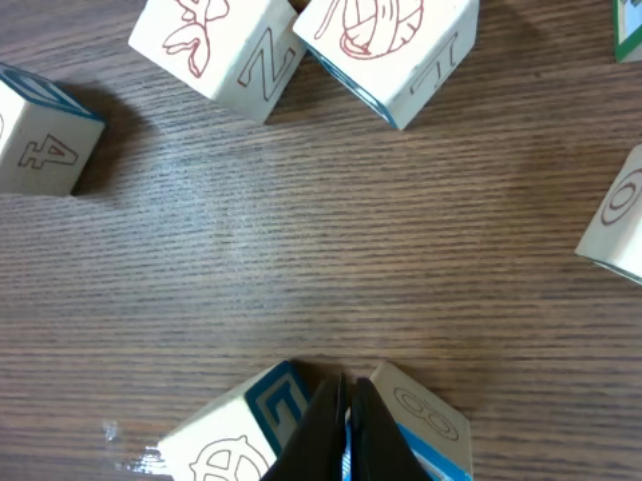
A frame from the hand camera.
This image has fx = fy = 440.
What's the distance from my viewpoint to the point at x=121, y=166? (Unit: millimeters) Roughly is fine.
149 millimetres.
Say whether the point at x=618, y=161 sits closer to the lens than the point at x=75, y=40 does. Answer yes or no.
yes
Measure how far the point at x=272, y=365 and the point at x=75, y=40 are from each other. (Unit: millimeters) Roughly is fine.
Just about 128 millimetres.
Straight-line distance, the point at x=44, y=54 to the point at x=313, y=88? (Unit: millimeters) Roughly is fine.
Close to 101 millimetres.
Tell me the distance from the camera to the point at x=272, y=365. (Unit: millimeters) Roughly is fine.
About 134 millimetres from the camera.
